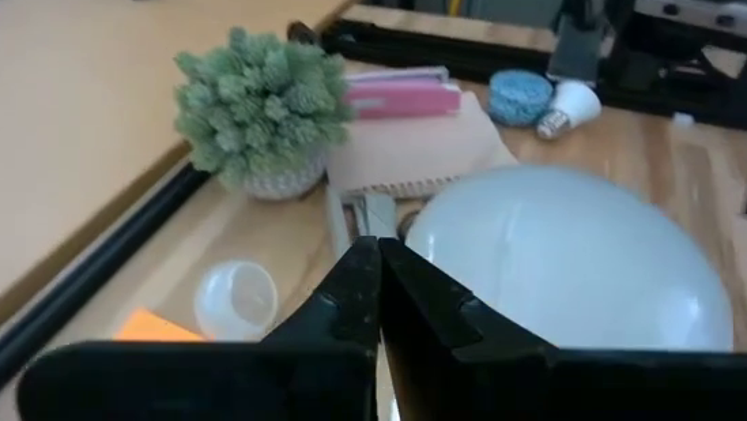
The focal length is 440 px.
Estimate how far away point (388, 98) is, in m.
0.47
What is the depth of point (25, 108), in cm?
57.6
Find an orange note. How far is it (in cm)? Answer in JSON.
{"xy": [146, 327], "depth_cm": 31.2}
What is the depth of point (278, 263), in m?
0.35
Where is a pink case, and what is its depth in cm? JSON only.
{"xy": [388, 98], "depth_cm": 46.5}
